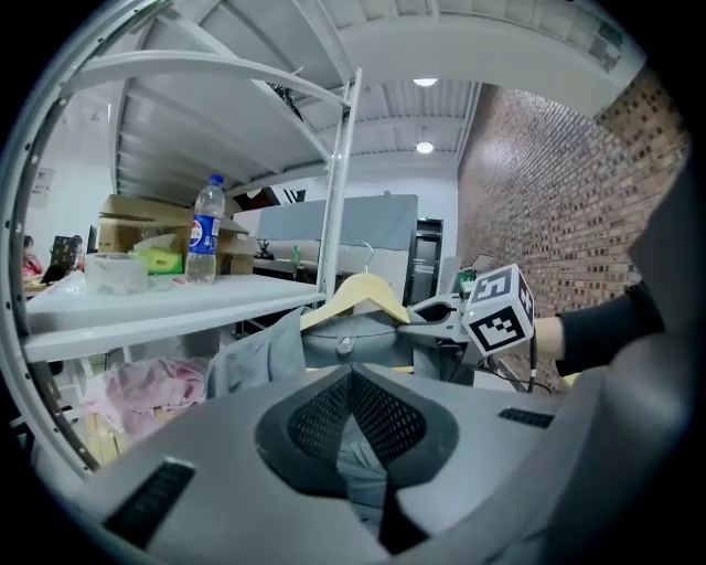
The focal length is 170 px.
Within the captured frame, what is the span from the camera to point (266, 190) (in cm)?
360.9

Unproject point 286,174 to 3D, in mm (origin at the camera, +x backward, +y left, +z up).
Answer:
(-551, 263, 402)

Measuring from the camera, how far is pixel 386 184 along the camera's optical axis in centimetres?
540.7

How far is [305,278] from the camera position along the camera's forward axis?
115.0 centimetres

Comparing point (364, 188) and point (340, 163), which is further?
point (364, 188)

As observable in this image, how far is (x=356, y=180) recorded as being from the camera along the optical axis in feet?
18.604

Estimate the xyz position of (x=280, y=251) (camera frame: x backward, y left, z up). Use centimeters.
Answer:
(-205.7, 97.2, 37.0)

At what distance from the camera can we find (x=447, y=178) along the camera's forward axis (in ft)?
16.301

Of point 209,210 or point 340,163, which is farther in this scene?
point 340,163

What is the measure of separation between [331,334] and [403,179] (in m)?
6.419

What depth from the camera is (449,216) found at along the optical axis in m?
5.084

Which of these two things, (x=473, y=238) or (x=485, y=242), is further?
(x=473, y=238)

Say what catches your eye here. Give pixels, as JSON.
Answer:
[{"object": "hanger", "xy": [359, 299]}, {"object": "grey fabric", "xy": [355, 465]}]

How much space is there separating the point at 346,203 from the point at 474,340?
185.7 centimetres

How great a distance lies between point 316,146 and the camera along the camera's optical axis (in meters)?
0.408

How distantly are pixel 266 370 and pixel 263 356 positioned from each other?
0.014 metres

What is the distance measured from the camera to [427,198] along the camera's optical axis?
203.24 inches

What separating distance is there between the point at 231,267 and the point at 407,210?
1552 millimetres
